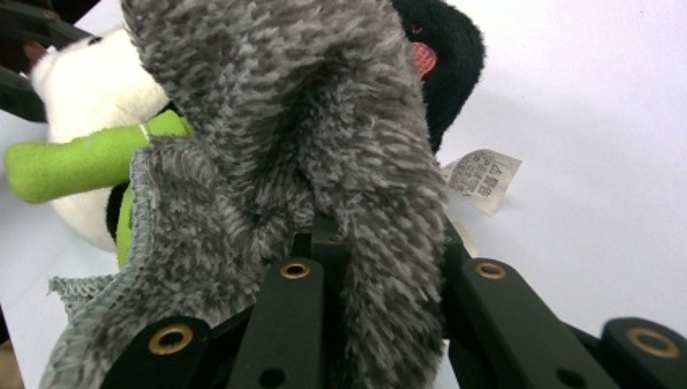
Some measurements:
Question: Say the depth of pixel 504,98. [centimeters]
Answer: 21.4 centimeters

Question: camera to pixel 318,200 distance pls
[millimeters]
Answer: 92 millimeters

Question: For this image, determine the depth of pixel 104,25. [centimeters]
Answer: 39.3 centimeters

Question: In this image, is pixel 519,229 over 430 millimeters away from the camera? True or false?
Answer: False

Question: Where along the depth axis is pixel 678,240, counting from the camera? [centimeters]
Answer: 15.9 centimeters

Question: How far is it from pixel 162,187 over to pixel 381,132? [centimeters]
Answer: 7.4 centimeters

